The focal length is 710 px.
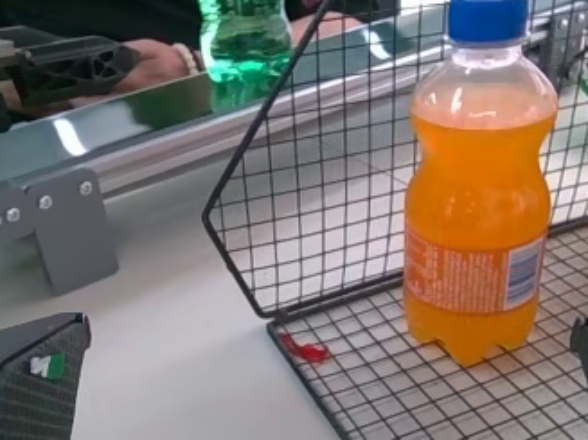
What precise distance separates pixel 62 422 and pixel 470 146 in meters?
0.23

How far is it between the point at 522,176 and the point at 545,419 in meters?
0.10

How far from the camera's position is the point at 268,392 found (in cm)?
32.7

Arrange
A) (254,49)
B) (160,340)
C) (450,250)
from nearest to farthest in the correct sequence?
(450,250), (160,340), (254,49)

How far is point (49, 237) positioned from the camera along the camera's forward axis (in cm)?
39.7

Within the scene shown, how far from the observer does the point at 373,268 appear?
408 mm

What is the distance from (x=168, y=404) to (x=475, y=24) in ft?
0.68

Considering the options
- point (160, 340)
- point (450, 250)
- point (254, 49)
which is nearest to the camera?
point (450, 250)

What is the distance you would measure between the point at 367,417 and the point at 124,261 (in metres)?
0.20

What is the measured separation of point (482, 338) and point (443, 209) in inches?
2.62

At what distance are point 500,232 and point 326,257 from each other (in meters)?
0.15

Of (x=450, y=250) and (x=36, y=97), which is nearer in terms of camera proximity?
(x=450, y=250)

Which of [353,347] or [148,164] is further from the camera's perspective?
[148,164]

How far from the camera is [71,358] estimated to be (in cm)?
9.0

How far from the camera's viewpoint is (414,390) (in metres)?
0.32

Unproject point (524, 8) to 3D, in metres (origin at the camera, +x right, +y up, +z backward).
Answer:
(0.086, 0.079, -0.276)

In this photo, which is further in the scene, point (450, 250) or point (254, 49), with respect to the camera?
point (254, 49)

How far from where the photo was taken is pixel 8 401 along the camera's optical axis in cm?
7.0

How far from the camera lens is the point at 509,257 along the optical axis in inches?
11.78

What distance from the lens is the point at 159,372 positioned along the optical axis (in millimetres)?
345

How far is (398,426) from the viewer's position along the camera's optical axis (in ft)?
0.99

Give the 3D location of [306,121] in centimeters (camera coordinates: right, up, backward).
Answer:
(0.9, 6.9, -51.5)

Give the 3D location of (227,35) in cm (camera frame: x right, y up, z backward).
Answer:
(-4.6, 12.7, -50.6)
